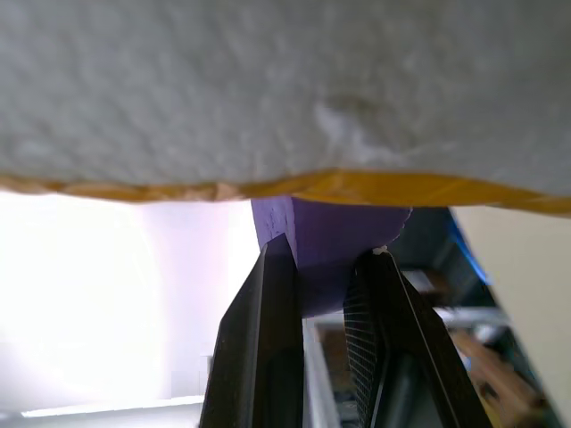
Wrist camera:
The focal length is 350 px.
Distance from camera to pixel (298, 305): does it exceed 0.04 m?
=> Yep
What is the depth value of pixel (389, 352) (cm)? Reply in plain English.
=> The camera is separated from pixel (389, 352) by 6.1 cm.
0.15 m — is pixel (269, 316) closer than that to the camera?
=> Yep
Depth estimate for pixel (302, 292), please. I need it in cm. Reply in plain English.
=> The distance between the lens and pixel (302, 292) is 8.1 cm.
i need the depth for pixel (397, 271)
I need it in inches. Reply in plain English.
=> In camera coordinates, pixel (397, 271) has a depth of 3.0 in.
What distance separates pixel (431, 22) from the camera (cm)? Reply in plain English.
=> The range from the camera to pixel (431, 22) is 4.3 cm.
